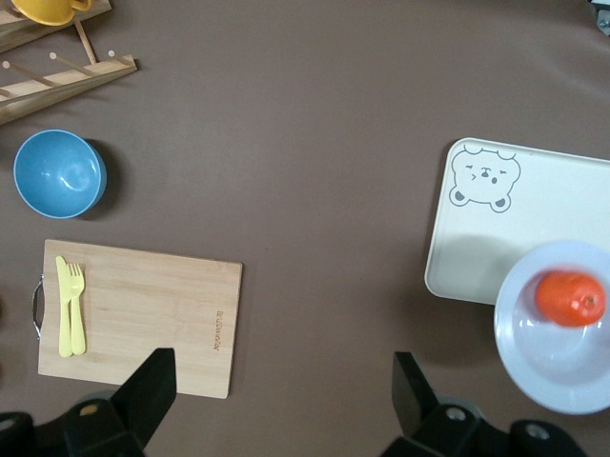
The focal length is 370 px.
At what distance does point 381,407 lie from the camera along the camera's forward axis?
0.651 meters

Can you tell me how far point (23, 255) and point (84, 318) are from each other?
151mm

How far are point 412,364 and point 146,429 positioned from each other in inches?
3.78

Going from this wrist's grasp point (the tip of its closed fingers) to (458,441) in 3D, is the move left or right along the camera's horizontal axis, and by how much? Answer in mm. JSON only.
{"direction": "right", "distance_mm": 49}

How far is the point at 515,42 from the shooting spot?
0.591 meters

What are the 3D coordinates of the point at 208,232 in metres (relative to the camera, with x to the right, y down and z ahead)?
(-0.168, 0.000, 0.622)

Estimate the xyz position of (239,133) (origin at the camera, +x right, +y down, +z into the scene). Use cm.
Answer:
(-11.2, -16.2, 60.6)

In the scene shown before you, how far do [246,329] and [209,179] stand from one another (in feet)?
0.866

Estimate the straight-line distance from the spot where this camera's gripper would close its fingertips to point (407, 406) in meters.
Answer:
0.058

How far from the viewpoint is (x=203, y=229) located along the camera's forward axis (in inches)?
24.46

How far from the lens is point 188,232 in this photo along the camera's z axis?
2.040 feet

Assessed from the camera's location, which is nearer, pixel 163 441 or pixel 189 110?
pixel 189 110

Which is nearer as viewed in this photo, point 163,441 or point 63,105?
point 63,105

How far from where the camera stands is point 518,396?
0.646 meters

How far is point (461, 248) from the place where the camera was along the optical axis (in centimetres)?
62.0

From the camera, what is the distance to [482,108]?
1.973 feet

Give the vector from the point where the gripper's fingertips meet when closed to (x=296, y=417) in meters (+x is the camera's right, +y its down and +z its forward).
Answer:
(-0.009, 0.267, 0.489)

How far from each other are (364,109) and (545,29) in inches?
12.45

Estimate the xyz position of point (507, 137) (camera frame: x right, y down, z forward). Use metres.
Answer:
(0.329, -0.157, 0.606)

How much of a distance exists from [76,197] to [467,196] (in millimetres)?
643

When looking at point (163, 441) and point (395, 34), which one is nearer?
point (395, 34)

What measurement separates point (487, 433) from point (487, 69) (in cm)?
63.5

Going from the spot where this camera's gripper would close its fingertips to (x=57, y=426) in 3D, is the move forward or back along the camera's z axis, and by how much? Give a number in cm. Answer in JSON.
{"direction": "back", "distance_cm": 5.9}

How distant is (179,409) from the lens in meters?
0.651

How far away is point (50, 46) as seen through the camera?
0.594 metres
